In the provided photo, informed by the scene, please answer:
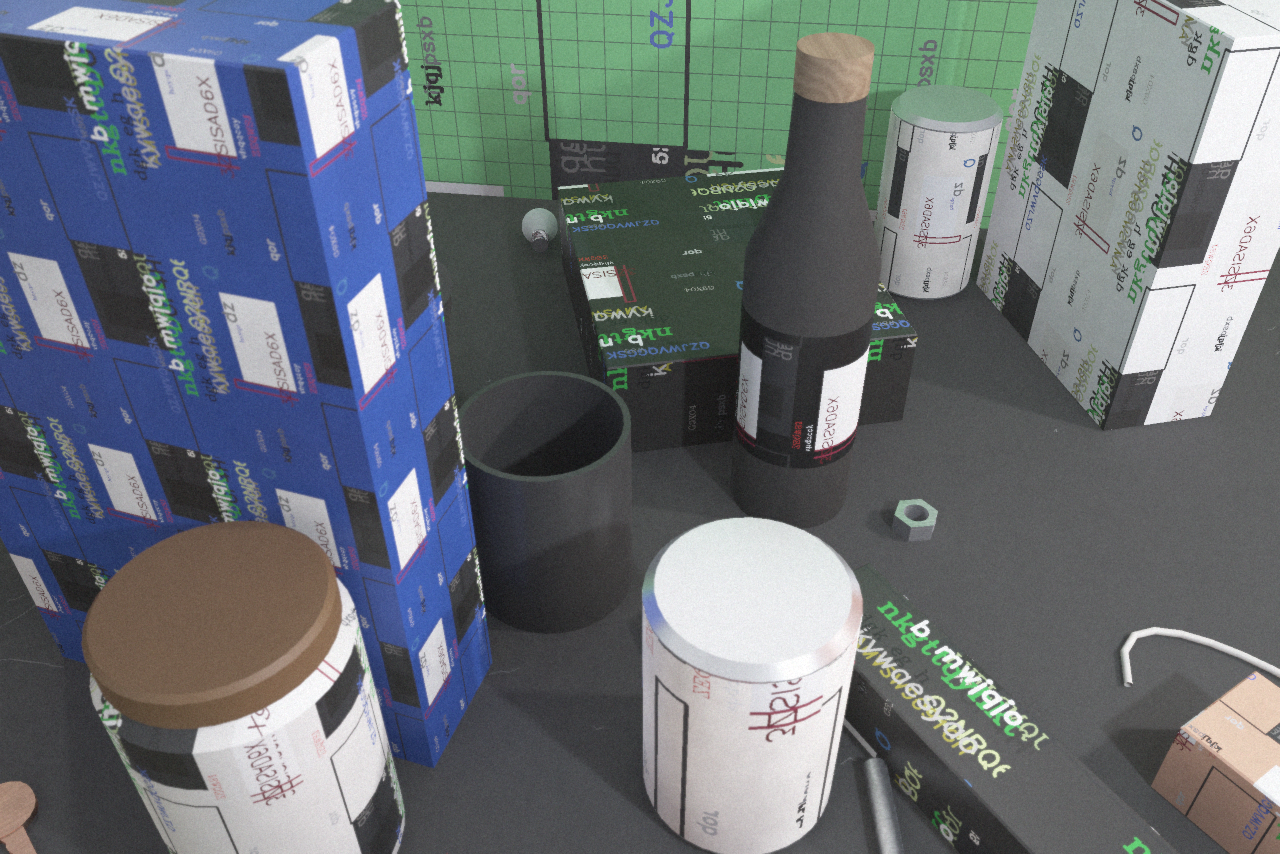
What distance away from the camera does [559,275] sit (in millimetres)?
735

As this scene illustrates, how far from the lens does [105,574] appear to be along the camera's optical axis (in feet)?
1.396

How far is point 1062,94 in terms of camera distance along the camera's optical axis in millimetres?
596

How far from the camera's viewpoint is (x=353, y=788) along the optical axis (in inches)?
14.01

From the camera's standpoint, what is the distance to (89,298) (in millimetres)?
330

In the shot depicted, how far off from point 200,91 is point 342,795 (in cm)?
21.9

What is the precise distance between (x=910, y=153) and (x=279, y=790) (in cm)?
50.1

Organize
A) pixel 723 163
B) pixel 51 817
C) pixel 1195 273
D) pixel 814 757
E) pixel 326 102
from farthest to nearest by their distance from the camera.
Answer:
pixel 723 163
pixel 1195 273
pixel 51 817
pixel 814 757
pixel 326 102

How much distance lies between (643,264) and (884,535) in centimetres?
21.2

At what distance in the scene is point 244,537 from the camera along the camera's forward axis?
0.348 metres

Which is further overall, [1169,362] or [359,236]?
[1169,362]

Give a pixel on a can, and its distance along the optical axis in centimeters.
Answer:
(745,681), 33.8 centimeters

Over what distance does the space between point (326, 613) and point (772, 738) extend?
5.84 inches

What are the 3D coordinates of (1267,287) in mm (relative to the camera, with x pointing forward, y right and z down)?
(718, 416, -92)

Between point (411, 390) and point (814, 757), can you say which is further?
point (814, 757)

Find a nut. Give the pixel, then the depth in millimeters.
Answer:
[914,513], 544 millimeters

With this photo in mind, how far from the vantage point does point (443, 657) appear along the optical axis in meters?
0.422

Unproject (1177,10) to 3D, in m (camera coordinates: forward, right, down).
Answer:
(0.498, 0.247, -0.191)

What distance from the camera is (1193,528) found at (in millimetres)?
541
